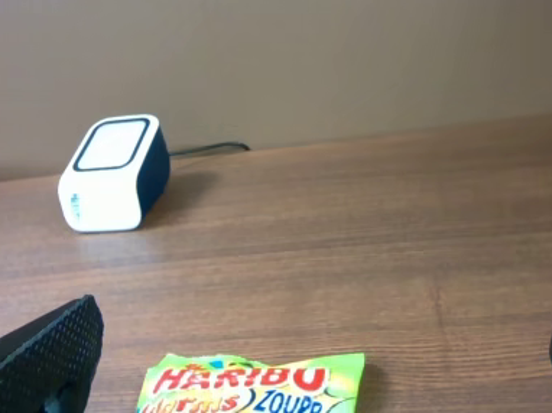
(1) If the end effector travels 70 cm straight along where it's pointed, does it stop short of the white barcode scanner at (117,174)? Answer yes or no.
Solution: No
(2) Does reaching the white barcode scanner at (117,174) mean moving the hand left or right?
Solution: left
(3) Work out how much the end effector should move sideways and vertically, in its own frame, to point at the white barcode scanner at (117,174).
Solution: 21.8 cm to the left, then 15.0 cm down
